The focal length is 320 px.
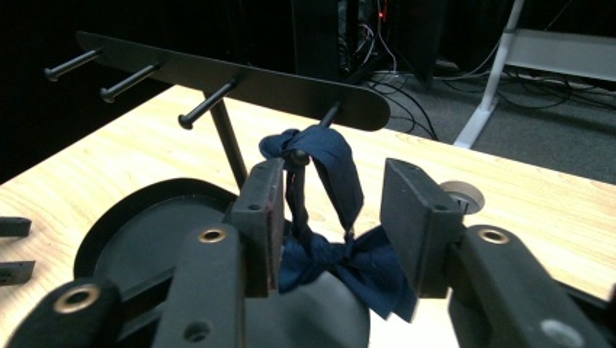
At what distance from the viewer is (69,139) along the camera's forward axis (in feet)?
3.01

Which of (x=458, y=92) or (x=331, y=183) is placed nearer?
(x=331, y=183)

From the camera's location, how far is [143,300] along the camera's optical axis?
0.210 ft

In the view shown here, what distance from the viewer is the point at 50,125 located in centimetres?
86.0

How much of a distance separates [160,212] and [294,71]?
4.109 feet

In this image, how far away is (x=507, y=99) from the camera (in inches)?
62.00

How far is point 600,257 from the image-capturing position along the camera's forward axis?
26.9cm

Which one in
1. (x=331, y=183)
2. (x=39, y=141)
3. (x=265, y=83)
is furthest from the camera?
(x=39, y=141)

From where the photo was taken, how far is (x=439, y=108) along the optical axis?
1578 mm

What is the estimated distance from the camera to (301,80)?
0.517 feet

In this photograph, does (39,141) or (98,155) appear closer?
(98,155)

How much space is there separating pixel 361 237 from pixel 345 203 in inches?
1.56

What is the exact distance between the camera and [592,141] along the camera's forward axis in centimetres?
129.7

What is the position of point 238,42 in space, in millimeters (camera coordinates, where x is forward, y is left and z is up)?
(1338, 291, 558)

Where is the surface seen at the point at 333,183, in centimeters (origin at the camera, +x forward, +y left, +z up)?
(14.0, -1.1, -0.4)

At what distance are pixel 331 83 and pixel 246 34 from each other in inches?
53.61

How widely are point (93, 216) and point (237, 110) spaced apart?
25.5 centimetres

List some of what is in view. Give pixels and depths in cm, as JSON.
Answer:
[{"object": "rack", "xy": [240, 80], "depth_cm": 17.9}, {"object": "blue cloth bow", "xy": [342, 264], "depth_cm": 19.1}]
